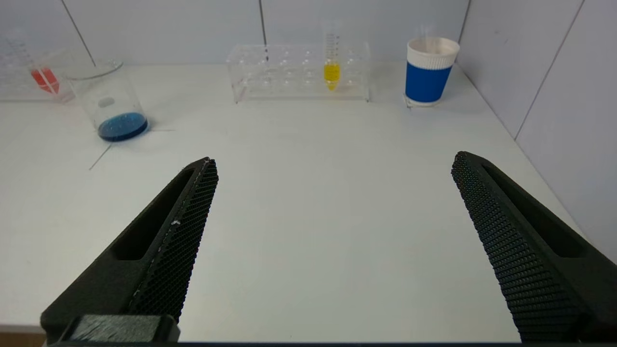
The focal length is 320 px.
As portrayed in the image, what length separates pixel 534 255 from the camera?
0.256 ft

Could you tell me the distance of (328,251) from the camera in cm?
32.2

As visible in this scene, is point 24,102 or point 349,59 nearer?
point 349,59

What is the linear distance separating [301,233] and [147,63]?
0.596 metres

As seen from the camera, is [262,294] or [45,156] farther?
[45,156]

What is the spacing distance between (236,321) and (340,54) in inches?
16.39

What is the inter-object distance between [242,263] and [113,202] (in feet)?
0.645

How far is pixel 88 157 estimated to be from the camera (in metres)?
0.455

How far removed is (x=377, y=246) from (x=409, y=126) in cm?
23.2

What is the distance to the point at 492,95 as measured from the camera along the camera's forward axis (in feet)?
1.684

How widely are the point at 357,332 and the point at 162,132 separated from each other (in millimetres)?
412

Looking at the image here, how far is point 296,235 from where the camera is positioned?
1.108 ft

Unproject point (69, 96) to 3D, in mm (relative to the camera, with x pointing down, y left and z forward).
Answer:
(-154, 457, 587)

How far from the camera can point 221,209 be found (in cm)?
37.0

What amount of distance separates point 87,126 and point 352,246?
1.578ft

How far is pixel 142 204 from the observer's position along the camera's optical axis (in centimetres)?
38.1

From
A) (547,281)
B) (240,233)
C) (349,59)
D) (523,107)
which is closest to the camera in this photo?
(547,281)

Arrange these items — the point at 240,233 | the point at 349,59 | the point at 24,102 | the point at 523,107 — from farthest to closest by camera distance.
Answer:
1. the point at 24,102
2. the point at 349,59
3. the point at 523,107
4. the point at 240,233

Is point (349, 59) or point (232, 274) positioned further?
point (349, 59)

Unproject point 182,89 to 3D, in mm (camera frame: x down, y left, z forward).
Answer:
(-170, 248, 602)

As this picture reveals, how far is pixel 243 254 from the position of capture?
0.324 meters

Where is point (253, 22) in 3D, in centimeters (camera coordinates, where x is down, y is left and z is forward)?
(-31.1, 11.5, 62.8)

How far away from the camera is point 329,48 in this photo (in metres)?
0.500
